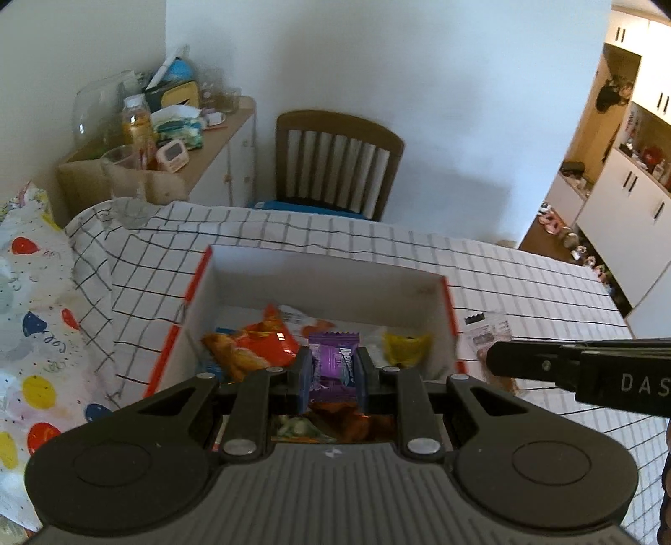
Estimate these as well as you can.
(1) Could you estimate how far pixel (x=536, y=88) is from the camera?
A) 80 cm
B) 56 cm
Solution: A
(2) Looking at this photo, what's the depth of the box at (x=322, y=268)?
A) 35 cm
B) 17 cm
Solution: A
(3) What distance is pixel (x=421, y=299) from the camera at?
A) 12 cm
B) 37 cm
C) 21 cm
Solution: B
(4) Distance from camera: which is greater, the purple candy at (x=334, y=362) or the cluttered sideboard at (x=209, y=138)?
A) the purple candy
B) the cluttered sideboard
Solution: B
